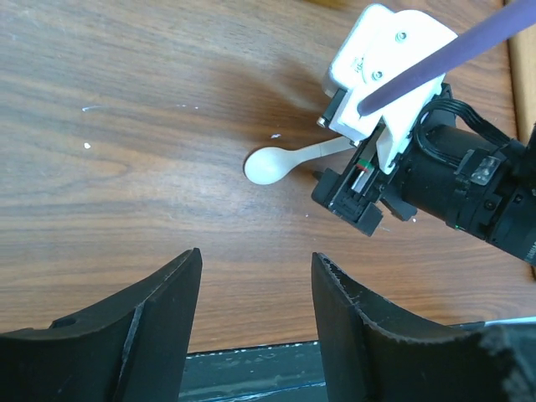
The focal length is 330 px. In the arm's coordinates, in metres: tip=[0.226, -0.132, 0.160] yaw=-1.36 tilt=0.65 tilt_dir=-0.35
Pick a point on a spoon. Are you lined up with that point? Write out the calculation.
Spoon: pixel (269, 165)
Going straight down, the gripper lands at: (196, 184)
Offset right in the picture ≈ 0.066 m
Offset up in the picture ≈ 0.013 m
Picture right, in the arm's axes = (cos(yaw), sin(yaw)) = (cos(-1.36), sin(-1.36)) = (0.209, -0.978)
Picture up, in the arm's axes = (-sin(yaw), cos(yaw)) = (0.978, 0.209)
Move = offset right × picture right + offset up × picture up = 0.066 × (0.209, -0.978) + 0.013 × (0.978, 0.209) = (0.027, -0.062) m
Goal = tip + move = (0.226, -0.132) + (0.027, -0.062) = (0.253, -0.194) m
Length of the move = √(0.027² + (-0.062)²) = 0.068 m
Lined up (within 0.02 m)? 0.068 ≥ 0.02, so no
